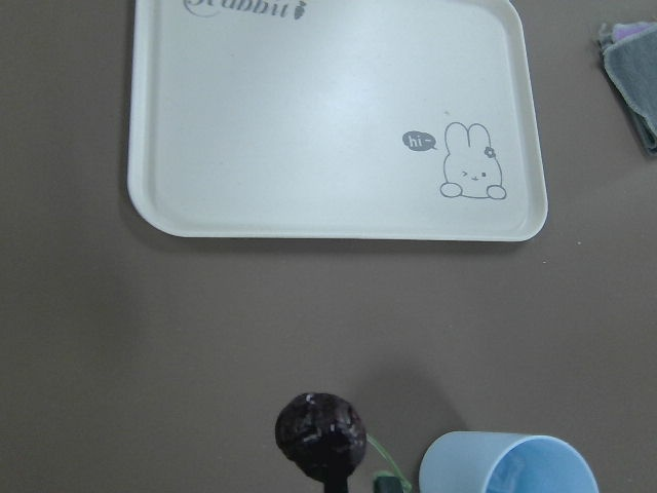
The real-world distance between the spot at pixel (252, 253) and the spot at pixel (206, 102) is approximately 10 cm.
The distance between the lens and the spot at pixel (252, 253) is 31 cm.
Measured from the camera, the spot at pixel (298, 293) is 31 cm away.
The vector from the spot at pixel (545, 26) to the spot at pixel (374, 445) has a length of 39 cm.
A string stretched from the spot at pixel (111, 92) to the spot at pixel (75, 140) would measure 4 cm.
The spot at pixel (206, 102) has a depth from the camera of 31 cm.
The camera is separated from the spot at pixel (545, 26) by 43 cm.
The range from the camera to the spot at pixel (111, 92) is 30 cm.
